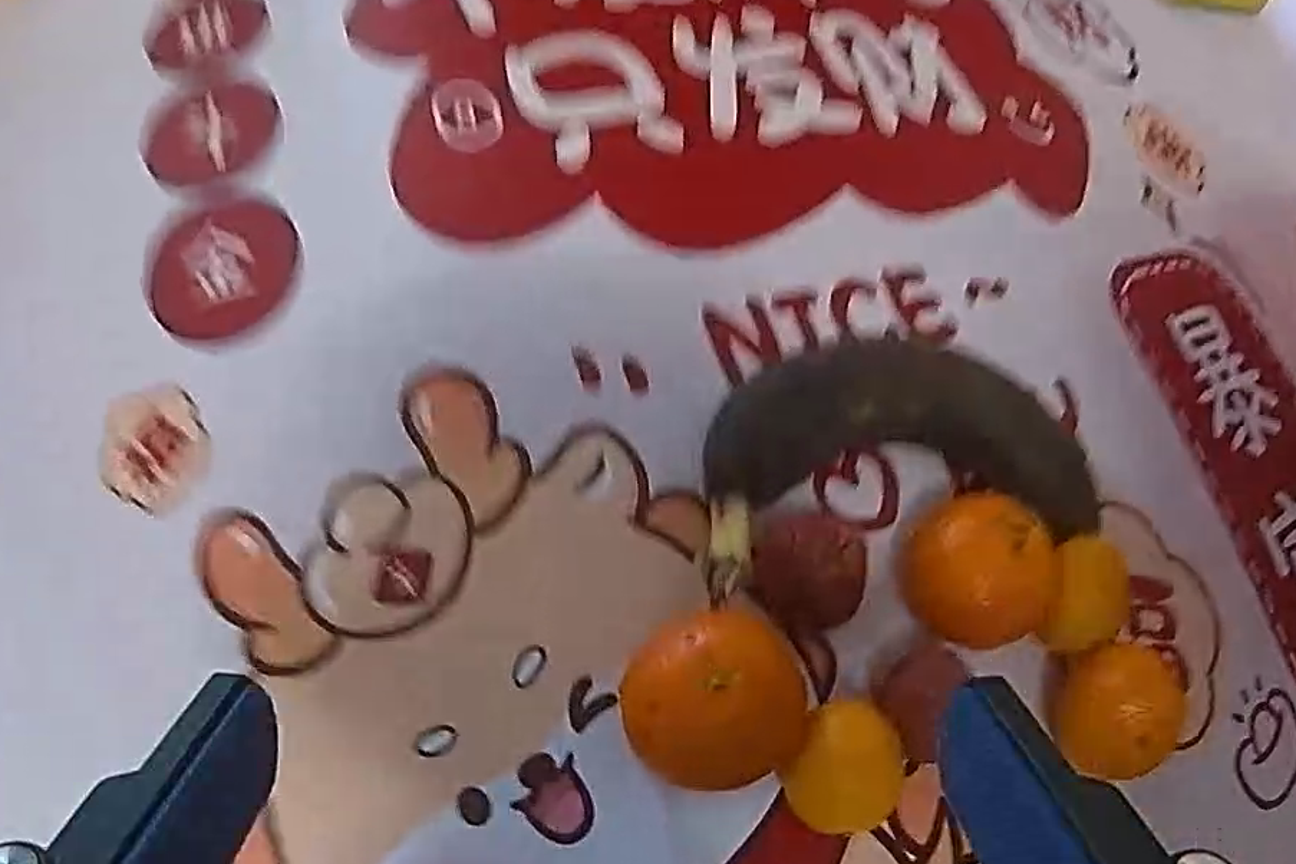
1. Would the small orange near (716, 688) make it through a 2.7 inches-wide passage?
yes
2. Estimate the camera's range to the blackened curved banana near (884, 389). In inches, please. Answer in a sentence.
The blackened curved banana near (884, 389) lies at roughly 9.8 inches from the camera.
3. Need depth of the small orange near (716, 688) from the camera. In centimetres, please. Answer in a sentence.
Measured from the camera, the small orange near (716, 688) is 19.9 centimetres away.
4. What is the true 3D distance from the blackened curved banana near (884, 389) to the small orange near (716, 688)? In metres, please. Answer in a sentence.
The distance separating the blackened curved banana near (884, 389) and the small orange near (716, 688) is roughly 0.105 metres.
